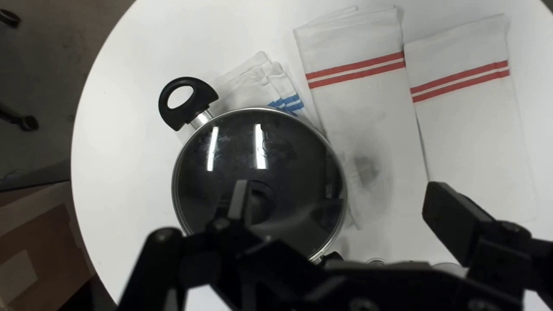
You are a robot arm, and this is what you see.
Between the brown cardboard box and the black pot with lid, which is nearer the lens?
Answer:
The black pot with lid is closer.
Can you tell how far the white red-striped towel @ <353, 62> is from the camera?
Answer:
19 inches from the camera.
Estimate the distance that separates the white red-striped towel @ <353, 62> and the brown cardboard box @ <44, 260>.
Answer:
About 33 inches.
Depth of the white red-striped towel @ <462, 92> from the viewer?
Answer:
Depth: 19 inches.
